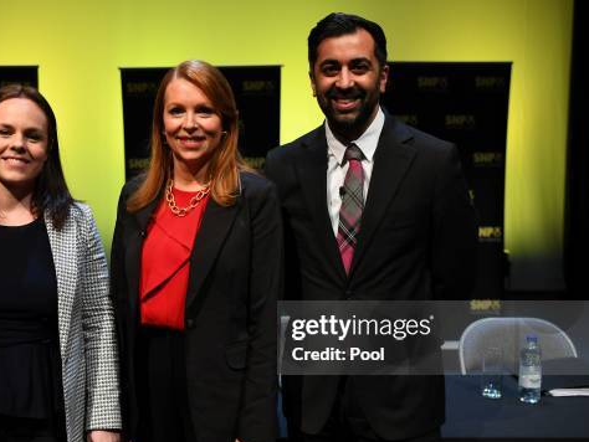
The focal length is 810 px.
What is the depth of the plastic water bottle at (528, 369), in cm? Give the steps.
Opposite edges: (530, 335), (530, 403)
Actual span ≈ 23.4 cm
Apparent span = 403 − 335 = 68 px
Distance from the camera = focal length × actual span ÷ apparent span = 810 × 23.4 ÷ 68 = 278.7 cm
